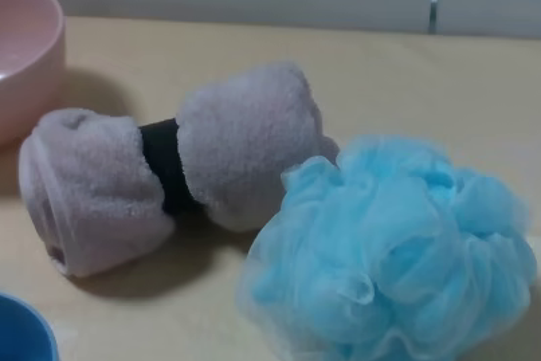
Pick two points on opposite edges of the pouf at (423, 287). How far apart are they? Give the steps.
Real span ~ 13.0 cm
Edge pixels: (272, 218), (510, 327)
Span in pixels = sqrt((510 - 272)**2 + (327 - 218)**2) = 262 px
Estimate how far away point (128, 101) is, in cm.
61.2
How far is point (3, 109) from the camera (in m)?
0.526
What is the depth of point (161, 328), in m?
0.473
